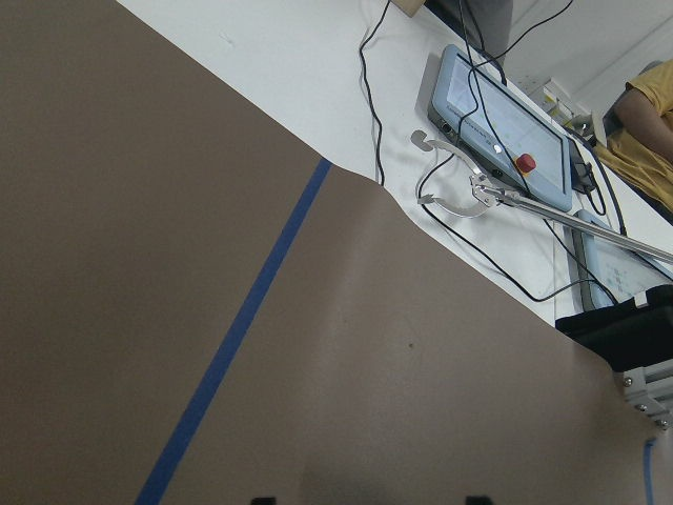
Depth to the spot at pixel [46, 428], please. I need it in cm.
22.0 cm.

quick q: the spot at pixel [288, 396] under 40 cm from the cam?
Yes.

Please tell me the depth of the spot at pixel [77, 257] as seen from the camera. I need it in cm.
26.4 cm.

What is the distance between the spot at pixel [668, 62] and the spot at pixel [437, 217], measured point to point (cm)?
153.9 cm.

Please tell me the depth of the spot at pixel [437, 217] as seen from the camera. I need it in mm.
641 mm.

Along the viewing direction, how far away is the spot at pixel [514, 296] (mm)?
651 mm.

